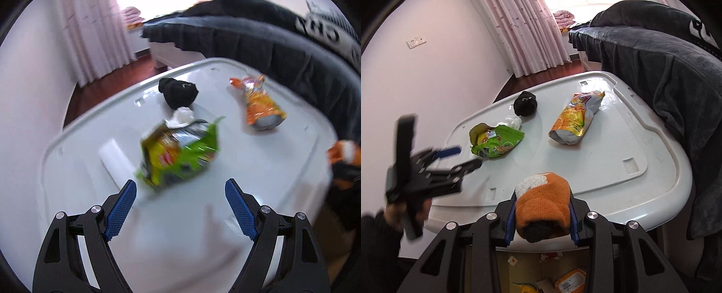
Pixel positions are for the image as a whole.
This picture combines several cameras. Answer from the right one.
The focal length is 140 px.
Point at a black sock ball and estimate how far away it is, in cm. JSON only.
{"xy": [525, 103], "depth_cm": 30.9}
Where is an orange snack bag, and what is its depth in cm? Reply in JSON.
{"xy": [575, 119], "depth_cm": 21.1}
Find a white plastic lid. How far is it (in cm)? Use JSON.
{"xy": [643, 140], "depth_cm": 18.5}
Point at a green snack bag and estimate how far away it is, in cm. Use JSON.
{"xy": [496, 144], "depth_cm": 25.7}
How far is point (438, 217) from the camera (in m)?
0.237
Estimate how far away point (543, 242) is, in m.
0.151
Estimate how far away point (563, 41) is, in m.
1.418
